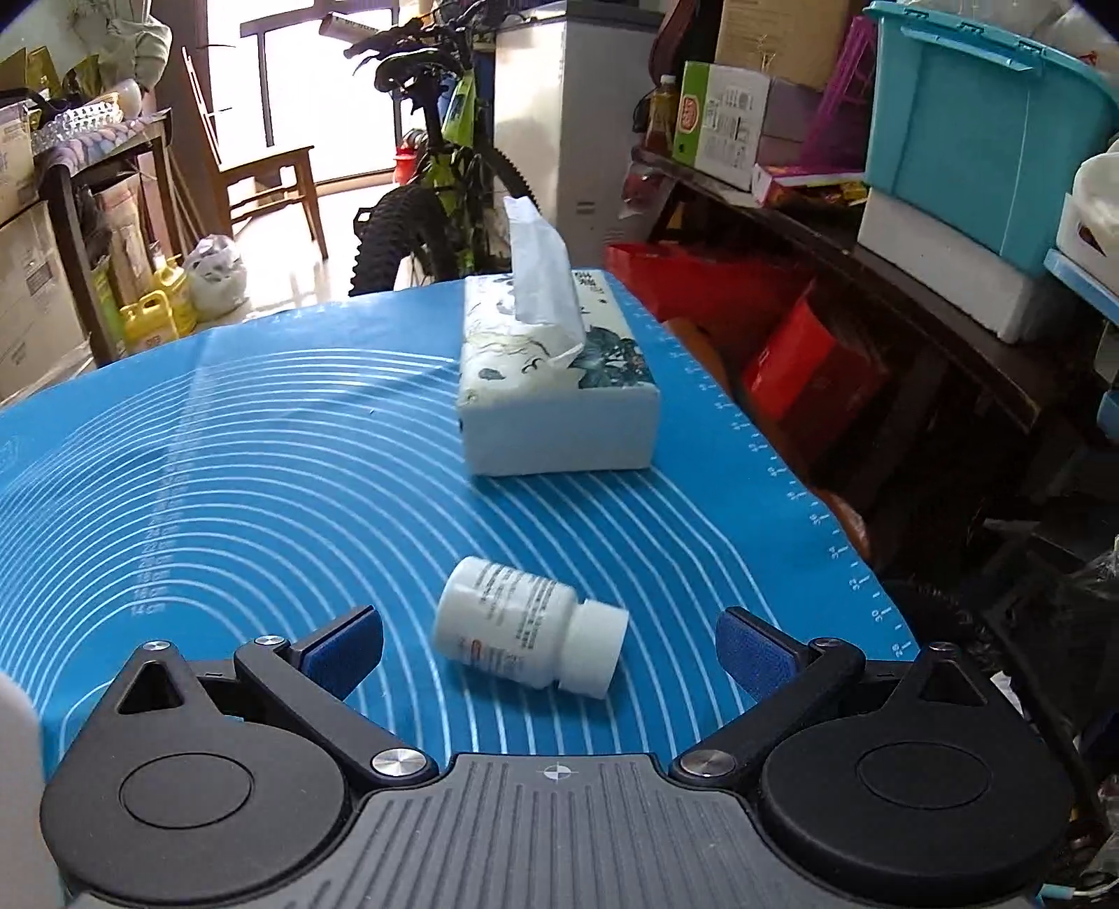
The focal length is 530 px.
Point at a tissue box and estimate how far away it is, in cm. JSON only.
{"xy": [530, 414], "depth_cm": 22.1}
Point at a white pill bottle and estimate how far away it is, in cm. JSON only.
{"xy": [510, 623], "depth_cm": 15.6}
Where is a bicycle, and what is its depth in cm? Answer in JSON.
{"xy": [445, 222], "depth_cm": 64.7}
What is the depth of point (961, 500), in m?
0.53
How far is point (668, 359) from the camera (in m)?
0.33
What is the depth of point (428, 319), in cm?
35.4
